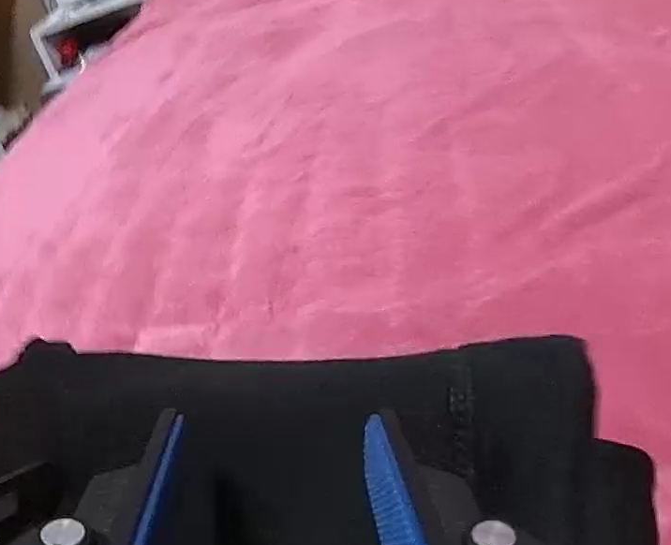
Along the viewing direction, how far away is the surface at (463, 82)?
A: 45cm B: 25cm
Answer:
A: 45cm
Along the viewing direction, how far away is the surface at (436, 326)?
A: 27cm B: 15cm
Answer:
A: 27cm
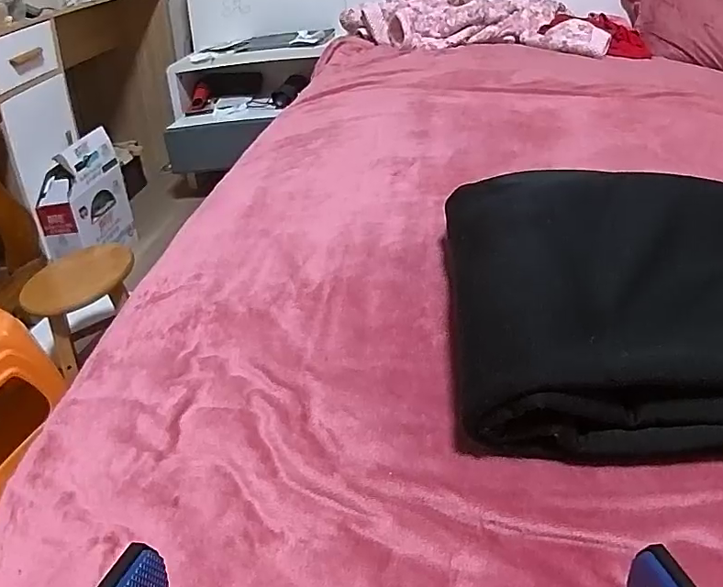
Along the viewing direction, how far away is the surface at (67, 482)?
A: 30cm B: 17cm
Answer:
A: 30cm
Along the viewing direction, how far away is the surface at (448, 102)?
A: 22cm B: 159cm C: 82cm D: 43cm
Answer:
C: 82cm
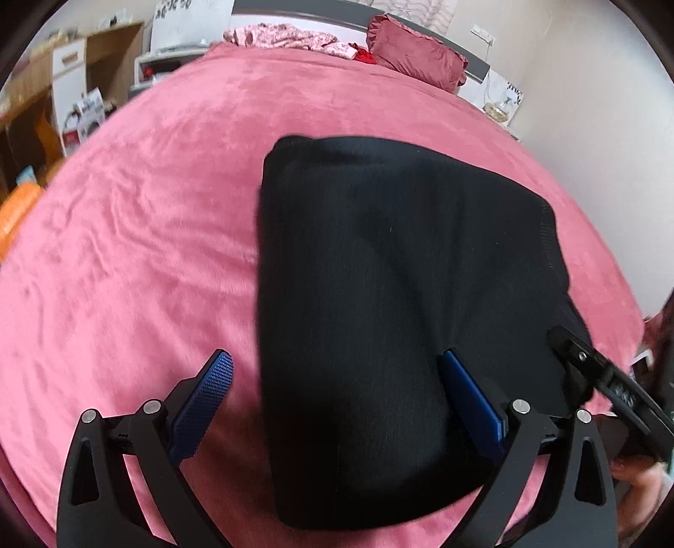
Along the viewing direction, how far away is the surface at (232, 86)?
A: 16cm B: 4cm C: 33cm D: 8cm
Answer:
C: 33cm
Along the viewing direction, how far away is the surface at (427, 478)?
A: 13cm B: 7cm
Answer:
B: 7cm
